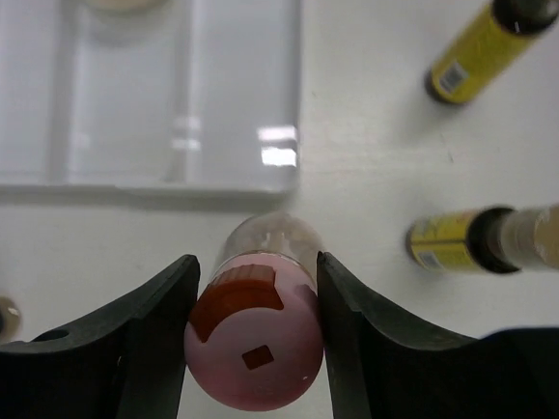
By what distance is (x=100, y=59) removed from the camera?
325 millimetres

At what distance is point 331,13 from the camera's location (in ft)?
1.06

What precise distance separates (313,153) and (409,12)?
0.479 ft

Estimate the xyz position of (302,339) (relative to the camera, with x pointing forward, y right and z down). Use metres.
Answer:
(0.110, 0.007, 0.037)

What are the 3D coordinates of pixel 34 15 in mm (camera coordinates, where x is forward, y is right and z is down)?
(332, -218, -172)

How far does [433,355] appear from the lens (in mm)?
44

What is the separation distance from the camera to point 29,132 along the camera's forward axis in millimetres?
321

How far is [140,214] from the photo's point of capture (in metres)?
0.31

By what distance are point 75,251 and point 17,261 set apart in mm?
51

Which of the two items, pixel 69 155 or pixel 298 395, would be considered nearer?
pixel 298 395

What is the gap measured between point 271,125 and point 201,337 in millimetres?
230

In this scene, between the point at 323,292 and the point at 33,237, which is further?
the point at 33,237

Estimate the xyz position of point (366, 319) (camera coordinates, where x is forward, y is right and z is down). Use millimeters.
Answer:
(82, 19, 24)

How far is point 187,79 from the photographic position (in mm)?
321

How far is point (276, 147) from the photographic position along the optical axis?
12.32 inches

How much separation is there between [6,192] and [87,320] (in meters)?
0.30

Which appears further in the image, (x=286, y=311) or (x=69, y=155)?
(x=69, y=155)

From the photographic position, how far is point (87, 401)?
0.192 feet

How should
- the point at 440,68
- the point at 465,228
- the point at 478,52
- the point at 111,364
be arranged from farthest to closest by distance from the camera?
the point at 440,68 > the point at 478,52 > the point at 465,228 > the point at 111,364

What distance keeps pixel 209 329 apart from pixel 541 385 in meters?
0.09

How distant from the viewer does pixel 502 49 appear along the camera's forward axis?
0.760 ft

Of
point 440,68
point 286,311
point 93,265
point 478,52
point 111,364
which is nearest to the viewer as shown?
point 111,364

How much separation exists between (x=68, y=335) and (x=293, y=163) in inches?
9.92
